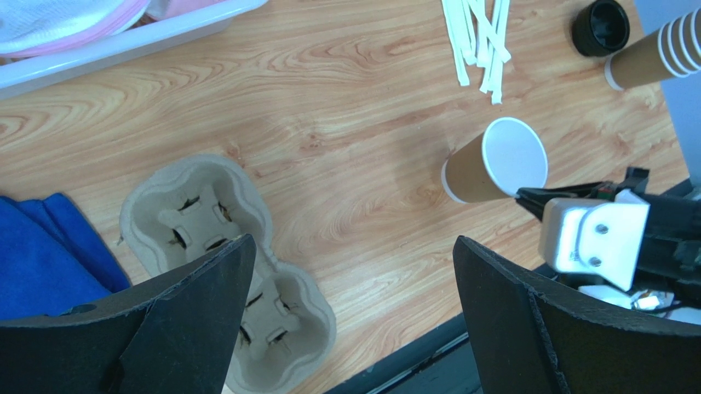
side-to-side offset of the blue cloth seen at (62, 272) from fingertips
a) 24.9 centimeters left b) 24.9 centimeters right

a

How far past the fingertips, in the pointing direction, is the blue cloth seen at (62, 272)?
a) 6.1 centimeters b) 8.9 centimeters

a

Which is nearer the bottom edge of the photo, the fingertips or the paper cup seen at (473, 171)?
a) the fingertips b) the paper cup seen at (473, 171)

a

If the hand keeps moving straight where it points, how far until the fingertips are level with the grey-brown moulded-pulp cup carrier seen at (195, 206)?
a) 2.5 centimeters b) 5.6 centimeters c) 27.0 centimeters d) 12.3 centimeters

d

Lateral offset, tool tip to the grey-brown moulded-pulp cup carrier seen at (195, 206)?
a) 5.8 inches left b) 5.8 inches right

a

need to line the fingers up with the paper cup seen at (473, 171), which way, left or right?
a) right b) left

a

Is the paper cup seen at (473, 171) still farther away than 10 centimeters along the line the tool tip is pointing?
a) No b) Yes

b

